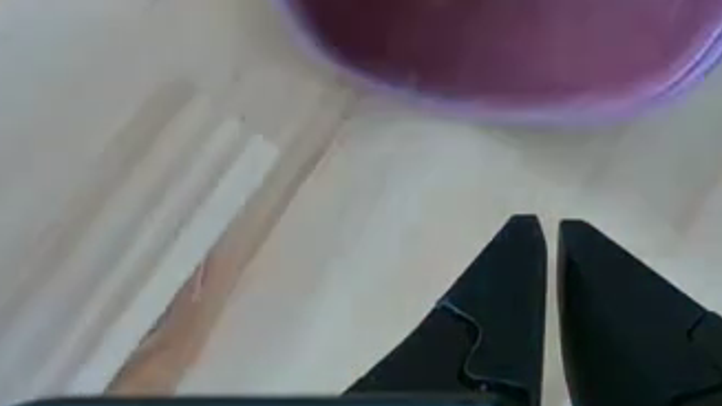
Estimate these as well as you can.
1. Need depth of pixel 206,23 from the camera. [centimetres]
about 21.9 cm
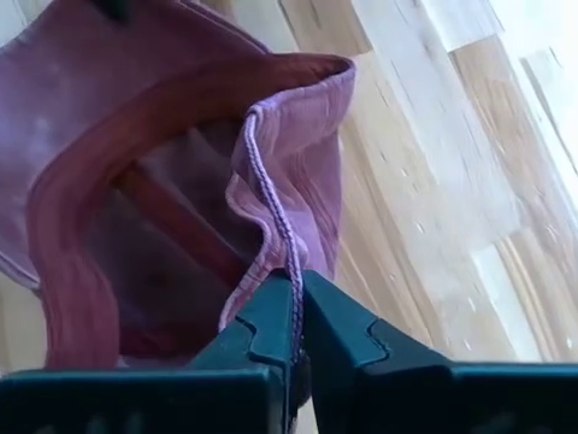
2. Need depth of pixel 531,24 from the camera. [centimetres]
about 26.6 cm
